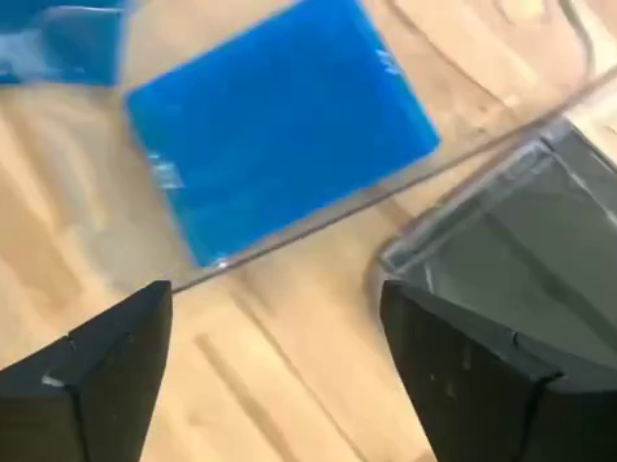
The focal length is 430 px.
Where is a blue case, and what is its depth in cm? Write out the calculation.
Location: (282, 122)
Opposite edges: (163, 185), (394, 62)
Size in the image = sqrt((394 - 163)**2 + (185 - 62)**2) = 262 px
True size ~ 16.2 cm
Distance = focal length * true size / size in the image = 430 * 16.2 / 262 = 26.6 cm
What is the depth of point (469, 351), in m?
0.076
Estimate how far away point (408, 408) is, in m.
0.270
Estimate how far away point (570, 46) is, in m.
0.275
